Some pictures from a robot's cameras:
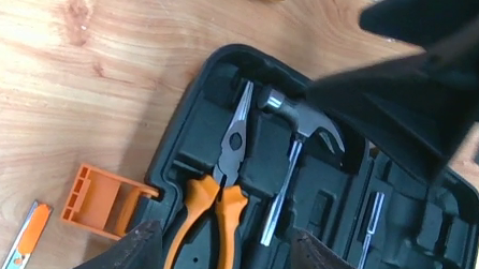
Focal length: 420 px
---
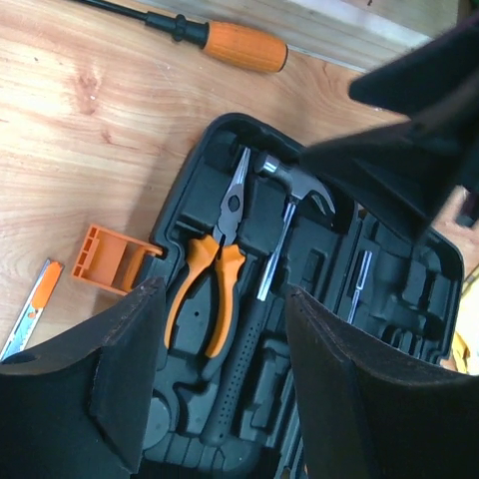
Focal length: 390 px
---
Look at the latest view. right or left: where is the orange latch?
Left

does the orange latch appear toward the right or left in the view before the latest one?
Left

